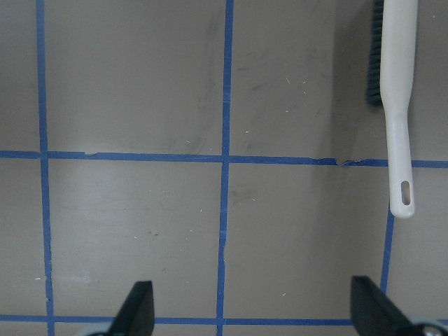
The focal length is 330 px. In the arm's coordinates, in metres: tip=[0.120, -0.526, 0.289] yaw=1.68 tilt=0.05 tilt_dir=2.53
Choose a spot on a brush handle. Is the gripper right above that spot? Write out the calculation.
Brush handle: at (399, 33)
Going straight down, the gripper lands at: (228, 197)
Gap right in the picture ≈ 0.201 m
Gap up in the picture ≈ 0.195 m
Picture right, in the arm's axes = (cos(yaw), sin(yaw)) = (cos(1.68), sin(1.68)) = (-0.109, 0.994)
Picture up, in the arm's axes = (-sin(yaw), cos(yaw)) = (-0.994, -0.109)
Move = gap right × picture right + gap up × picture up = 0.201 × (-0.109, 0.994) + 0.195 × (-0.994, -0.109) = (-0.216, 0.179) m
New position = tip + move = (0.120, -0.526) + (-0.216, 0.179) = (-0.096, -0.347) m
Length of the move = √((-0.216)² + 0.179²) = 0.281 m
Lined up (within 0.02 m)? 0.281 ≥ 0.02, so no
